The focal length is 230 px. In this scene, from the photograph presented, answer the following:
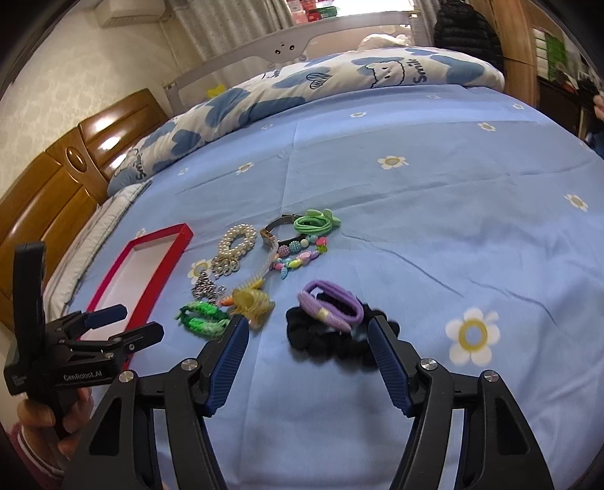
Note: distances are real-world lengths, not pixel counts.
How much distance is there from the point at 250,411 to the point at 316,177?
344 millimetres

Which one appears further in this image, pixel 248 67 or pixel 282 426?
pixel 248 67

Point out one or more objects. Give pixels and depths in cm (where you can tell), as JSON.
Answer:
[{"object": "black scrunchie", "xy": [325, 341], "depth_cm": 16.5}, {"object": "purple hair tie", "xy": [332, 303]}]

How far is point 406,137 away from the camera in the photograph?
38.7 centimetres

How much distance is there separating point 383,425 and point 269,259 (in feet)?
0.66

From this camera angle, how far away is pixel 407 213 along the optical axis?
0.26m

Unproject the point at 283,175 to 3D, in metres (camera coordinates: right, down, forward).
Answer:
(-0.044, -0.156, 0.411)

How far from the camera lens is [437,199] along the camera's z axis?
0.839ft

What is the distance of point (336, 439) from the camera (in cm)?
12.3

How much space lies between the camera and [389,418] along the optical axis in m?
0.12

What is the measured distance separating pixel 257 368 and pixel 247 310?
5.4 centimetres

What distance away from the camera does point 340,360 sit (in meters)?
0.17

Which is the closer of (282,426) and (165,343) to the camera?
(282,426)

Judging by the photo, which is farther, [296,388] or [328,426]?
[296,388]

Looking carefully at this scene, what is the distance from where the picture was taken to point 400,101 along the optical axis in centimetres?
56.2

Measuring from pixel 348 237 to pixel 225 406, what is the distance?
0.700 ft

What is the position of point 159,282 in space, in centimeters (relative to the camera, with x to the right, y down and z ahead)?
(-22.1, 3.6, 29.6)

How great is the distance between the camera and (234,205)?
39.8cm
